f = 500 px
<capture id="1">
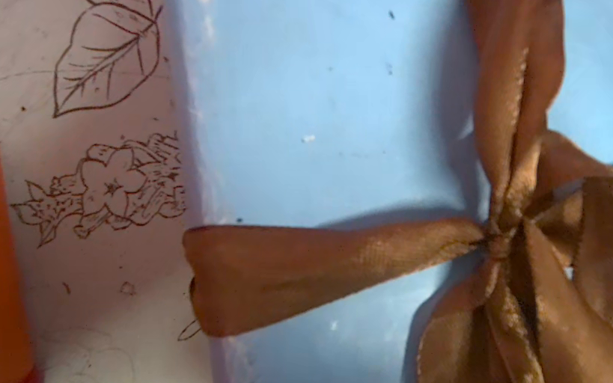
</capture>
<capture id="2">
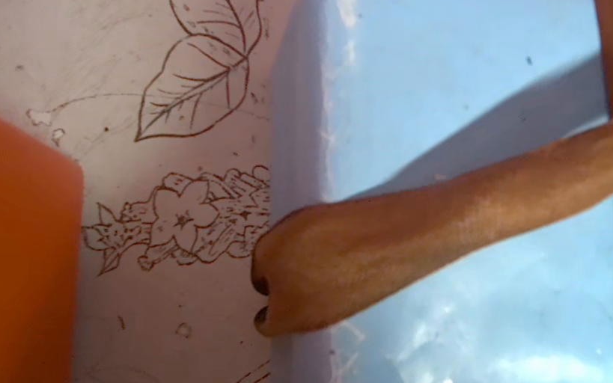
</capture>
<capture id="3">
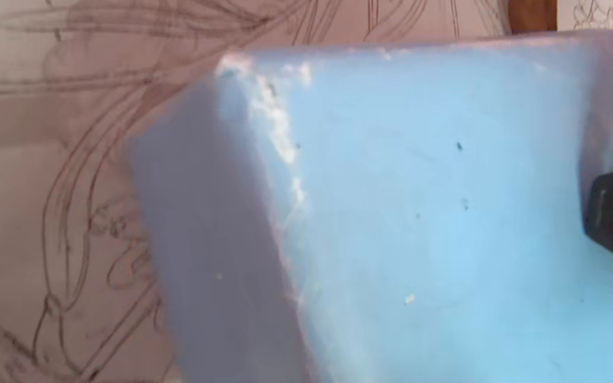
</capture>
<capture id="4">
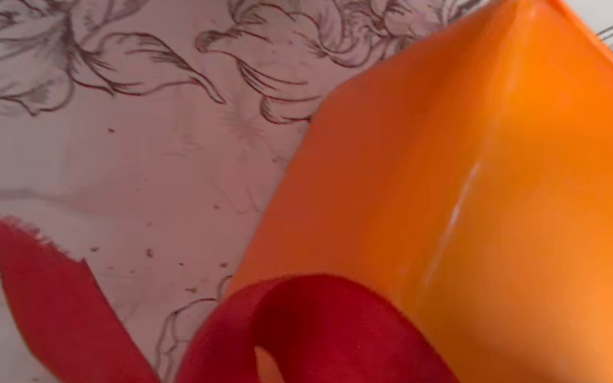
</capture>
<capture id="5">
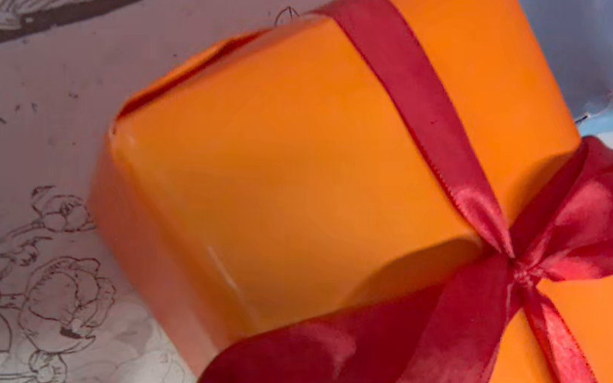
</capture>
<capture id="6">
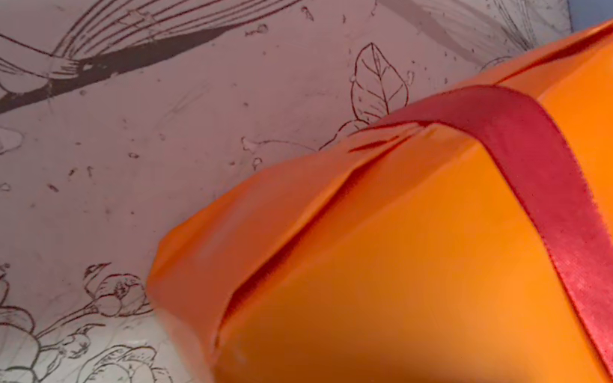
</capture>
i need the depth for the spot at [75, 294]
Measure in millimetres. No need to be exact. 176
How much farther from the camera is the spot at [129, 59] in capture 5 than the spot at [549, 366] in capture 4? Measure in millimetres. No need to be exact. 149
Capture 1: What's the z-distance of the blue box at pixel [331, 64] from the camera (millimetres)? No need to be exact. 106
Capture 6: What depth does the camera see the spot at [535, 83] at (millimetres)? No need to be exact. 113
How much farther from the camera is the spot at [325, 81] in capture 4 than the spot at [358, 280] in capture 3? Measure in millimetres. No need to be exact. 103
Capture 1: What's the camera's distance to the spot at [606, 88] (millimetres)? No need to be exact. 113
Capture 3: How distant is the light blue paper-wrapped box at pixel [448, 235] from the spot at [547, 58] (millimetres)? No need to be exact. 55
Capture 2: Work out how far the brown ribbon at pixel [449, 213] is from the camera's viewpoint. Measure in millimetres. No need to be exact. 84
